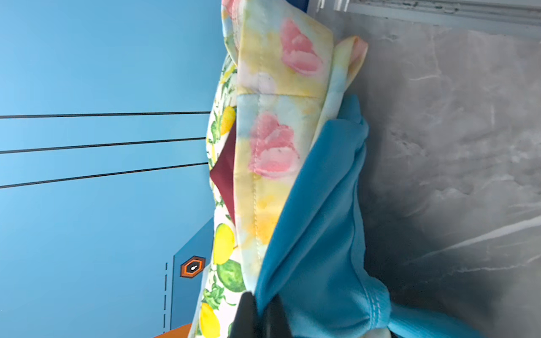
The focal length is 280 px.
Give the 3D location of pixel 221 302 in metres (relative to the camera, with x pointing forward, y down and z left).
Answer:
(0.267, 0.112, 0.045)

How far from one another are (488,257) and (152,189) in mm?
358

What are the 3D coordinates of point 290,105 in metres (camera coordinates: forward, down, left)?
(0.179, -0.039, -0.013)

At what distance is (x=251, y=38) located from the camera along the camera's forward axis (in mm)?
168

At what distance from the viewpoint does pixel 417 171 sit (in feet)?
0.825

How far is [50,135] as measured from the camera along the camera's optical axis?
0.940 ft

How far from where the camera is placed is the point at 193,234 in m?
0.457

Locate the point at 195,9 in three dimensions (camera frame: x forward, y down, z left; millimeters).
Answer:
(300, -167, 84)

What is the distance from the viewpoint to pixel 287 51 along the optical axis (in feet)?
0.581

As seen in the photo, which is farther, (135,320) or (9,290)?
(135,320)

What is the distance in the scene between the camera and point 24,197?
30.2 cm

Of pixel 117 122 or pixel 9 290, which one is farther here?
pixel 9 290

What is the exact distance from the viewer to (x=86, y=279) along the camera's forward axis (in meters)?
0.393

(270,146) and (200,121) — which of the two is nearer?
(270,146)

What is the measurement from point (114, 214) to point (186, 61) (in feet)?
0.680

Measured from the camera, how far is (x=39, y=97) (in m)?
0.266

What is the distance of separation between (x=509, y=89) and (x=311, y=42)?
0.134 m

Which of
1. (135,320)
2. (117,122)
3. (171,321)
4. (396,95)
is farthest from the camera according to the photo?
(171,321)

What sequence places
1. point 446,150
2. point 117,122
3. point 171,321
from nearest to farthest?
1. point 446,150
2. point 117,122
3. point 171,321

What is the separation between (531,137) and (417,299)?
0.511 ft

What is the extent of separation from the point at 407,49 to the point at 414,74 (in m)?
0.022

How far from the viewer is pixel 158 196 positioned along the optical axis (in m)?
0.390

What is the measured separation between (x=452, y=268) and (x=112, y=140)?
1.166ft
